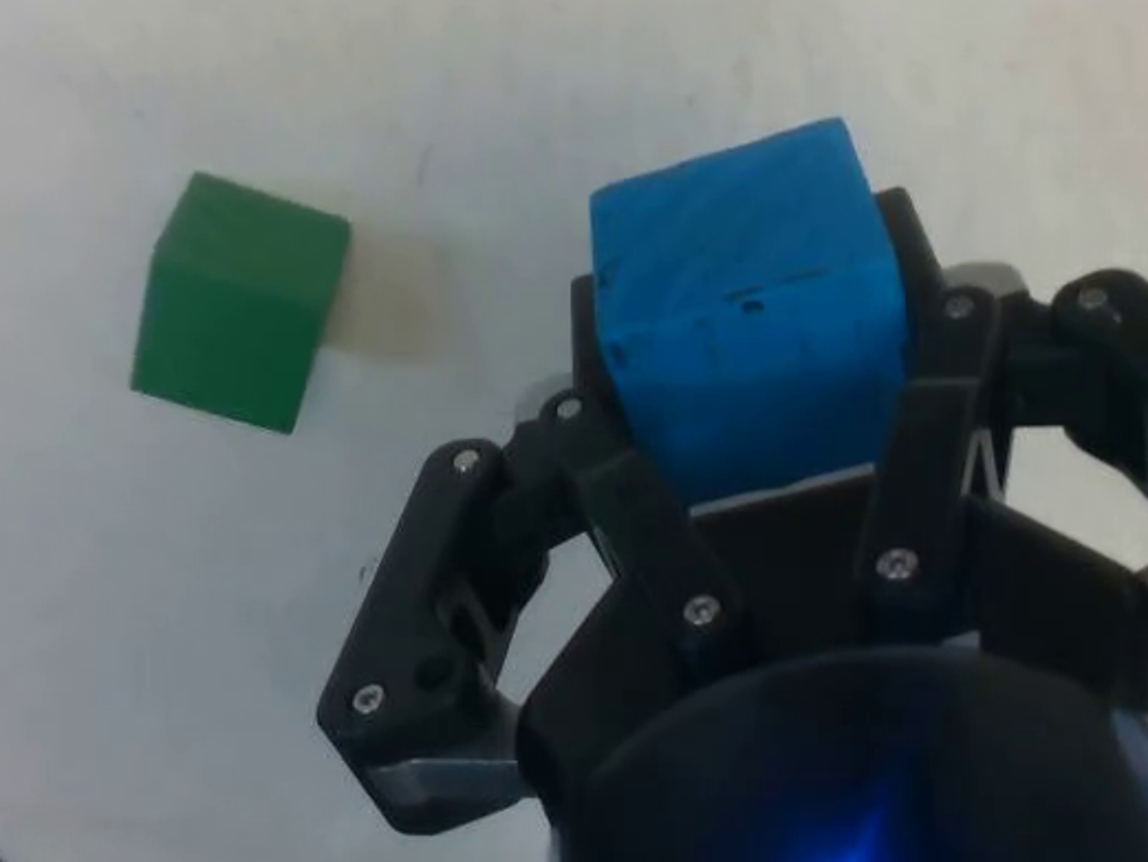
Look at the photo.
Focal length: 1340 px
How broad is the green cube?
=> Close to 0.049 metres.
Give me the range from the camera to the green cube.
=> The camera is 0.383 metres from the green cube.
